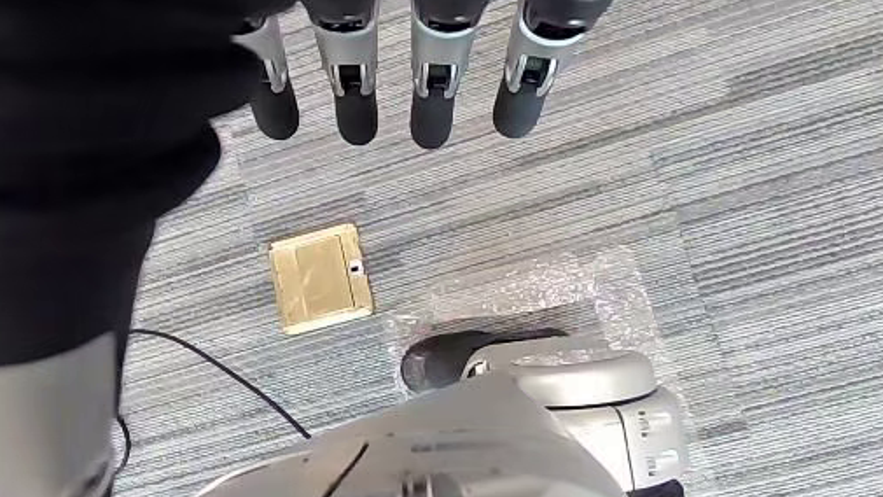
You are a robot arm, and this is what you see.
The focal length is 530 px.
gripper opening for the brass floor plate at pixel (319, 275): 111 mm.
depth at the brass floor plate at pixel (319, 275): 625 mm.
